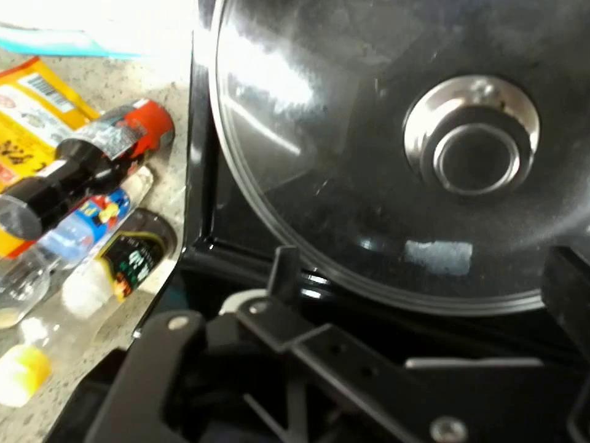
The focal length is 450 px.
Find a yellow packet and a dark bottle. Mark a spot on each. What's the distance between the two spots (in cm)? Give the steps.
Yellow packet: pixel (16, 111), depth: about 34.7 cm
Dark bottle: pixel (112, 145), depth: about 32.7 cm
Offset in the image plane: about 8.9 cm
Depth offset = 34.7 - 32.7 = 2.0 cm
Total distance = sqrt(offset in the image plane^2 + depth offset^2) = sqrt(8.9^2 + 2.0^2) = 9.1 cm
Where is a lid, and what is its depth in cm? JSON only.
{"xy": [16, 376], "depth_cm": 31.6}
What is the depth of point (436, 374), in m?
0.09
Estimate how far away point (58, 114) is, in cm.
37.0
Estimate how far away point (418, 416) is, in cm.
7.2
